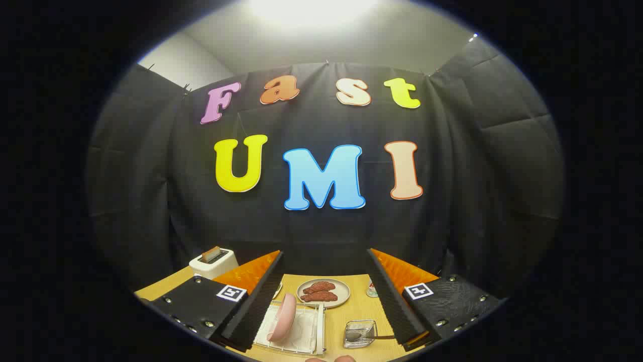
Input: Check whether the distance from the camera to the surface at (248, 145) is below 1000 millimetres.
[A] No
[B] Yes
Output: [B] Yes
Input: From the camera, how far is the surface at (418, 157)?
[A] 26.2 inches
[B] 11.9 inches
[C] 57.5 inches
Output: [A] 26.2 inches
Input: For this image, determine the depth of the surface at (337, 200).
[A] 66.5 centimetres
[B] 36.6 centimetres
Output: [A] 66.5 centimetres
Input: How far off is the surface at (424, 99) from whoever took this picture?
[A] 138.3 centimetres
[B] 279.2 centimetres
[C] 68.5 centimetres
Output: [C] 68.5 centimetres
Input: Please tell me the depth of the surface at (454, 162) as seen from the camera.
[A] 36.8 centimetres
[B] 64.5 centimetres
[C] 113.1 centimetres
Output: [B] 64.5 centimetres
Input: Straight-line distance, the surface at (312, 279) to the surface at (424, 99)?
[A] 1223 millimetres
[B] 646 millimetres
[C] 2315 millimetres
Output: [A] 1223 millimetres
